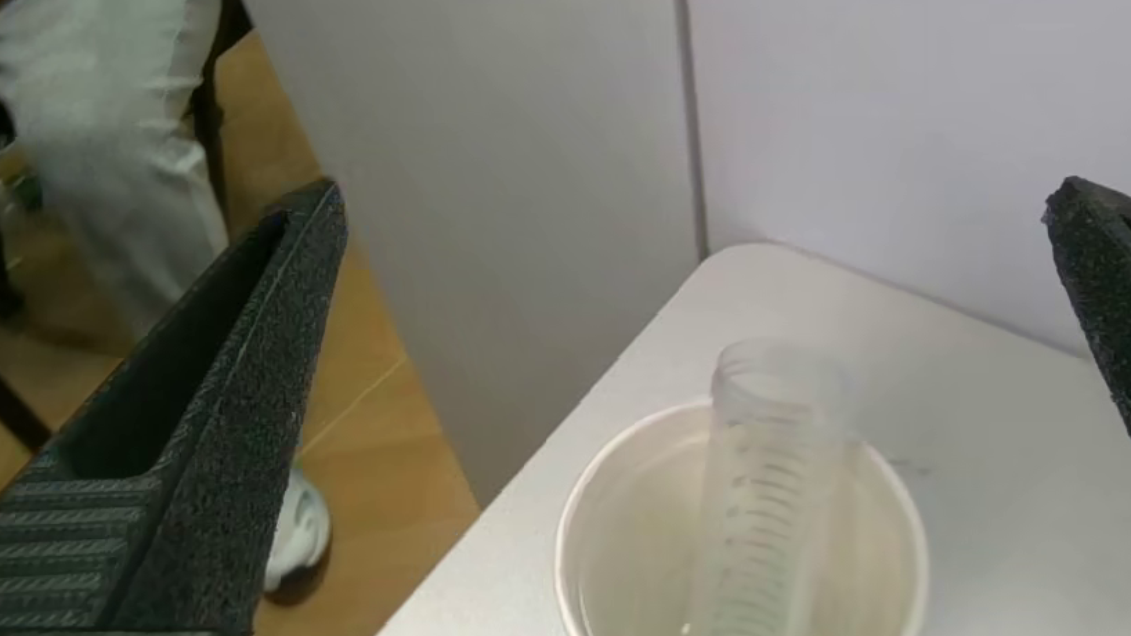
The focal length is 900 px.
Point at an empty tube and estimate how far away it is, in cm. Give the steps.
Pixel: (766, 513)
Endpoints: (704, 519), (825, 532)
Apparent span = √((825 − 704)² + (532 − 519)²) = 122 px
Physical span ≈ 2.9 cm
Depth = focal length × physical span ÷ apparent span = 900 × 2.9 ÷ 122 = 21.4 cm
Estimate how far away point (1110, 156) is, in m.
0.28
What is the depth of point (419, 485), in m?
1.28
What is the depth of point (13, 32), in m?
1.02
